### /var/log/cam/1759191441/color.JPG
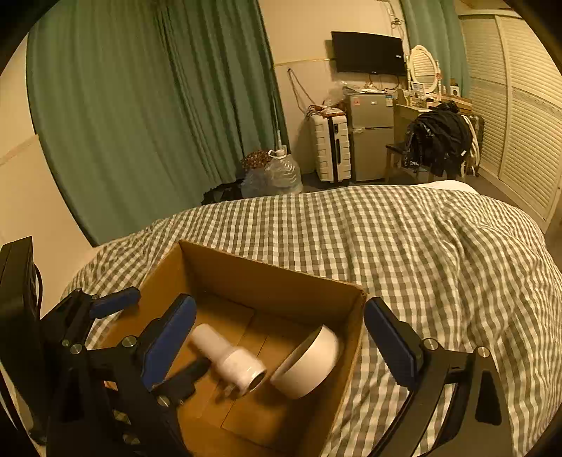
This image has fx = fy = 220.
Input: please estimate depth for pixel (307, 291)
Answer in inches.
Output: 8.4 inches
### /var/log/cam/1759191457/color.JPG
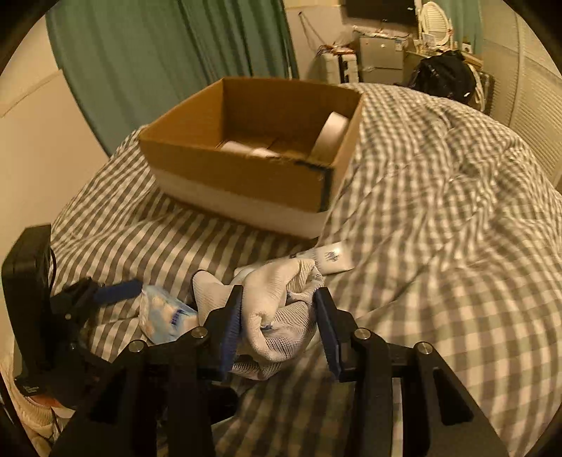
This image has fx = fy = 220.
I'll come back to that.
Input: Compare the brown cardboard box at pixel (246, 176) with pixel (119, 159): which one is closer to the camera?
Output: The brown cardboard box at pixel (246, 176)
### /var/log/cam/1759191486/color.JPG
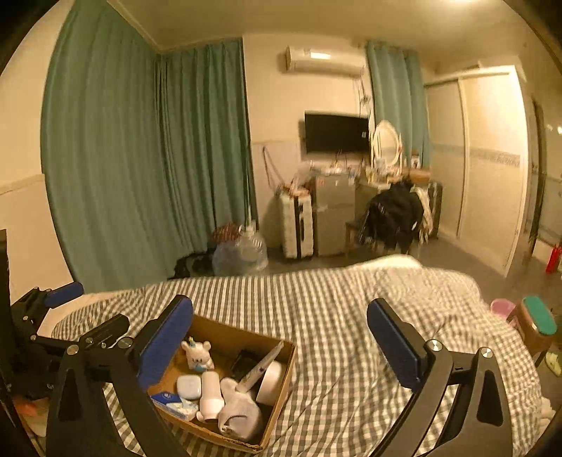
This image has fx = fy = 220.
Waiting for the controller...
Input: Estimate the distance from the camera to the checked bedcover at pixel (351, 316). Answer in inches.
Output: 17.9 inches
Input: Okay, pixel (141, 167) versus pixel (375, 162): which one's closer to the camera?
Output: Pixel (141, 167)
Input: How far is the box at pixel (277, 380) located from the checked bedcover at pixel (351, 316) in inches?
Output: 9.5 inches
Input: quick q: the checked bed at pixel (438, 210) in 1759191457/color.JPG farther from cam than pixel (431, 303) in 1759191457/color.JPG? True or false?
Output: True
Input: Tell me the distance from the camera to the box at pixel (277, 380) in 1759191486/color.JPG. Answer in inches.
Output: 11.2 inches
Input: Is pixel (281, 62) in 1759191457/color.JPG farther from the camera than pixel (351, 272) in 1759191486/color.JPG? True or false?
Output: True
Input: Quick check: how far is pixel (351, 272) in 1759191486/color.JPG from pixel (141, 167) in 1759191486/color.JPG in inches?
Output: 68.6 inches
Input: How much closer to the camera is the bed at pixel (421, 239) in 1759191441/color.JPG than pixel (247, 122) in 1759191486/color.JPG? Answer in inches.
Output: 66.7 inches
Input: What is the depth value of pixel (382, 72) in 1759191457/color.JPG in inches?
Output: 51.9 inches
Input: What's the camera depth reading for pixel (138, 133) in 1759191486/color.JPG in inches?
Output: 54.4 inches
